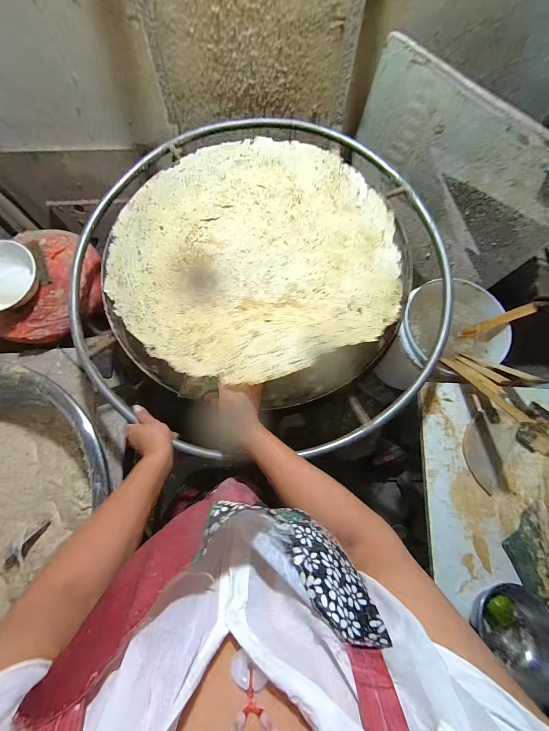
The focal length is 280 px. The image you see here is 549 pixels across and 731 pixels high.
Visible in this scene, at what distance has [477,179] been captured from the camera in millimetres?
701

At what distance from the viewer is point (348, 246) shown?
591 millimetres

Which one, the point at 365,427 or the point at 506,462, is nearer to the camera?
the point at 365,427

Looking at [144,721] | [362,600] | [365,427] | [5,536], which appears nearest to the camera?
[144,721]

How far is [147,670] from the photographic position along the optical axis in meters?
0.156

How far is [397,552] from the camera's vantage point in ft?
0.959

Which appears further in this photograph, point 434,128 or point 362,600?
point 434,128

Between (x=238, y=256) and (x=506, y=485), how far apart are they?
0.807m

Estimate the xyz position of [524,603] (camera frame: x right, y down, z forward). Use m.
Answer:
(0.502, 0.479, 0.554)

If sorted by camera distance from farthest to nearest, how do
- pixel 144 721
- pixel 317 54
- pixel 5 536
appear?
pixel 317 54
pixel 5 536
pixel 144 721

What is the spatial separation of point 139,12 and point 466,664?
106.6cm

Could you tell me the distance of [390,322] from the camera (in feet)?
1.617

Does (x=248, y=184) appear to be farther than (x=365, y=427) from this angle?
Yes

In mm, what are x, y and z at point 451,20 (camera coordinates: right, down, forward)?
(412, -802, 641)

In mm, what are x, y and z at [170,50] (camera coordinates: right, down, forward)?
(-248, -752, 657)

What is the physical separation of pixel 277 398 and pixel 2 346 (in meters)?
1.020

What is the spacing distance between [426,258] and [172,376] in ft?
2.920

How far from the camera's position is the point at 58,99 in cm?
75.5

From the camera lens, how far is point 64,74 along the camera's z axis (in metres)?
0.696

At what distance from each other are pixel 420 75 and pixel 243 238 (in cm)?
57.4

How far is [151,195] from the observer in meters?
0.637

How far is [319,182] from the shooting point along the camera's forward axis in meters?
0.638

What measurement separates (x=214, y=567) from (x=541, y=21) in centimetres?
126.7
